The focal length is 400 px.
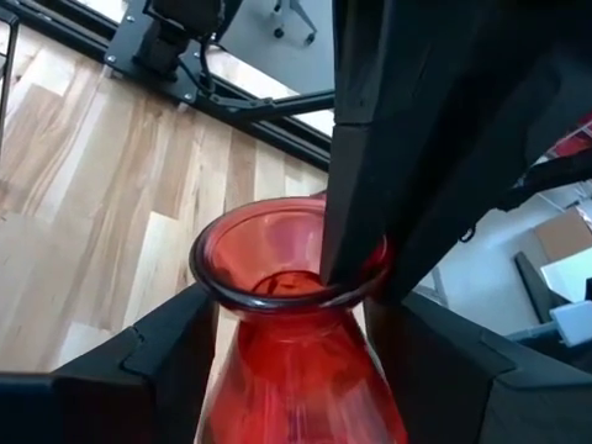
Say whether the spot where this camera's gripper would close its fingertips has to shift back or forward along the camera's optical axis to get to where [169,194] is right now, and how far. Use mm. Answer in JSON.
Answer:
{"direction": "forward", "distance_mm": 357}

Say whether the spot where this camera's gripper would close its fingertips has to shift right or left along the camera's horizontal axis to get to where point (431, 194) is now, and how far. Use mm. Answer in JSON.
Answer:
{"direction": "right", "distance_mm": 25}

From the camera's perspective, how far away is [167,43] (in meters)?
0.497

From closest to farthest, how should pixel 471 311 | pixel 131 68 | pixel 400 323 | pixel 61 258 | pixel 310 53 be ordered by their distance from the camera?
pixel 400 323
pixel 61 258
pixel 131 68
pixel 471 311
pixel 310 53

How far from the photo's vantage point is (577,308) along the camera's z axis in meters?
1.199

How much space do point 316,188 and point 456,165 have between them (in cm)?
58.1

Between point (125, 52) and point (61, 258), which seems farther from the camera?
point (125, 52)

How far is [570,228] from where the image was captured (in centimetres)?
359.7

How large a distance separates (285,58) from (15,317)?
2471 millimetres

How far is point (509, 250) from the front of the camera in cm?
325.7

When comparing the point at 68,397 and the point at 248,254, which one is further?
the point at 248,254

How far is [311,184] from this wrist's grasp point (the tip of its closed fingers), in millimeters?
546

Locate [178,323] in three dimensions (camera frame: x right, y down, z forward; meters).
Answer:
(-0.022, 0.019, 0.074)

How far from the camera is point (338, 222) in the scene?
0.269ft

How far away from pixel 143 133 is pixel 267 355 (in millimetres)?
467

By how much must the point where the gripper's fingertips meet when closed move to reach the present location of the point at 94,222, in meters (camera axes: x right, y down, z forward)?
(-0.206, -0.019, 0.280)

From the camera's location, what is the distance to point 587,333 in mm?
1159

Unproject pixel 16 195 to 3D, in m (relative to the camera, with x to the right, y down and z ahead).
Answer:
(-0.264, -0.025, 0.355)

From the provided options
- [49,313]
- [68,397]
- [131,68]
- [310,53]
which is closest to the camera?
[68,397]

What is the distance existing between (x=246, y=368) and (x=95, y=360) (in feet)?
0.119

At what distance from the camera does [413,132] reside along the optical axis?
0.236 feet

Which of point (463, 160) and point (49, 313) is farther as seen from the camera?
point (49, 313)

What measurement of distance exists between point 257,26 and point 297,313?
2777 mm

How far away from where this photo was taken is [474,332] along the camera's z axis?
76 mm

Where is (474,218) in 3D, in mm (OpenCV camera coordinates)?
(34, -1, 79)

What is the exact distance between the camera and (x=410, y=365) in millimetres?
84

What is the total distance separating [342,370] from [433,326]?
0.023 meters
